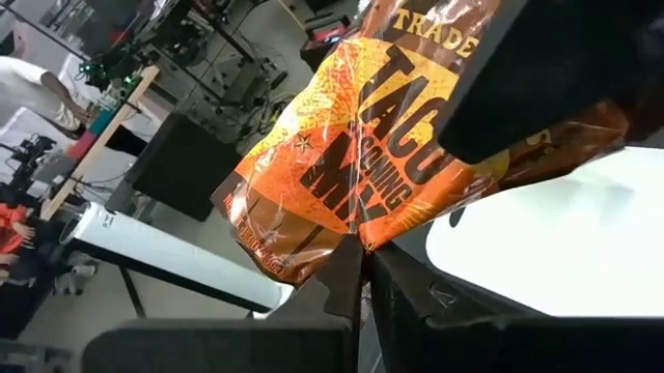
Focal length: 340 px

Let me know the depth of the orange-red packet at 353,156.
Approximately 0.10 m
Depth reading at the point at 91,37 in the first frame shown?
Approximately 2.77 m
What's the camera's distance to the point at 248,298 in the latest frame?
Approximately 1.53 m
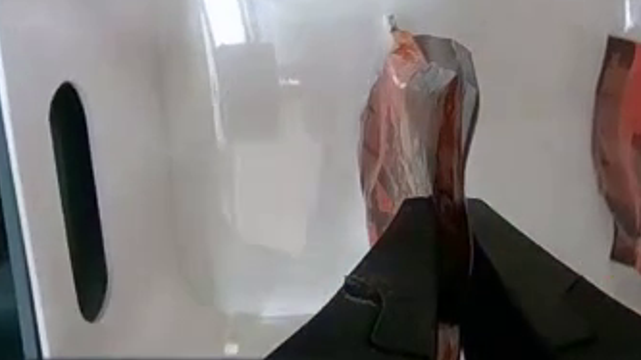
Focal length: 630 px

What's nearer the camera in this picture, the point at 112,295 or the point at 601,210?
The point at 112,295
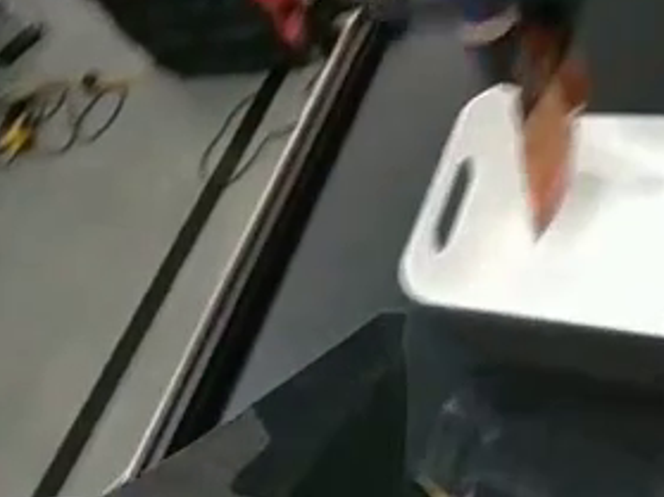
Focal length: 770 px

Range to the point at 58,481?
Approximately 1.81 m
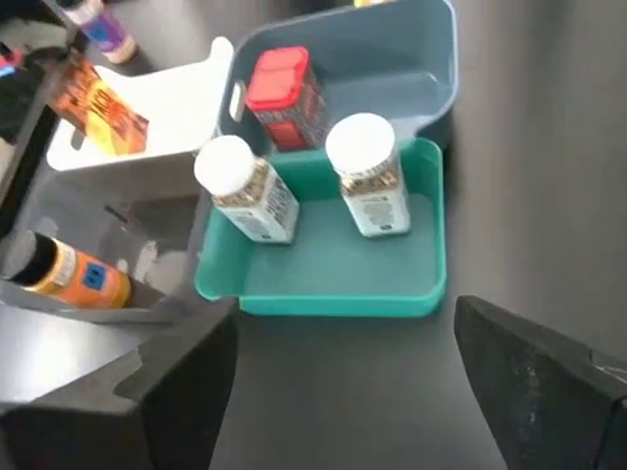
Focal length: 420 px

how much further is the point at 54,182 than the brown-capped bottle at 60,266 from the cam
Approximately 0.07 m
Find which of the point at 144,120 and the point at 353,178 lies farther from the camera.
The point at 144,120
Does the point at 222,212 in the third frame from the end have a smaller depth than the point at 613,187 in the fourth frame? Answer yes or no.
Yes
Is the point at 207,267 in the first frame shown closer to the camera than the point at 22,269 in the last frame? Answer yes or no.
No
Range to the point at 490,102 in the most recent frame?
Approximately 0.39 m
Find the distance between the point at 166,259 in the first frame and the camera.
Approximately 1.29 m
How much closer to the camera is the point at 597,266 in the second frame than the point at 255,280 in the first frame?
1.34 m
